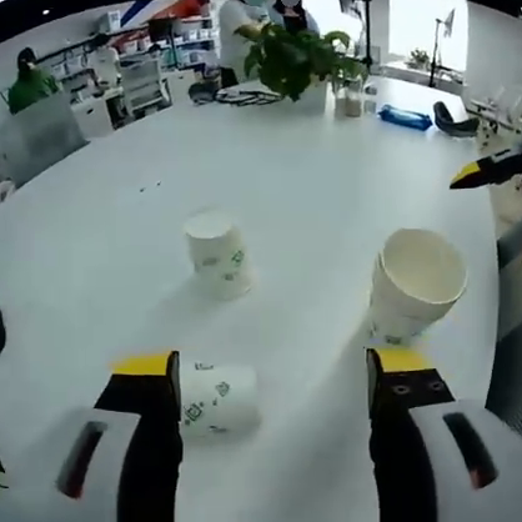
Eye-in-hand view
The cup @ 219,254 width in inches? Use a full sentence.

The cup @ 219,254 has a width of 2.1in.

Give the 3D distance separating the plant @ 291,60 and the cup @ 219,254. Answer in inches. Use a full sentence.

Going straight from the plant @ 291,60 to the cup @ 219,254 covers 25.3in.

what depth is the plant @ 291,60 at
Answer in inches. Use a full sentence.

The distance from the camera to the plant @ 291,60 is 25.1in.

The cup @ 219,254 length in inches? Use a full sentence.

The longest side of the cup @ 219,254 is approximately 3.9in.

Depth estimate for the cup @ 219,254, please. Answer in inches. Use a full sentence.

The cup @ 219,254 appears at a camera distance of 9.7in.

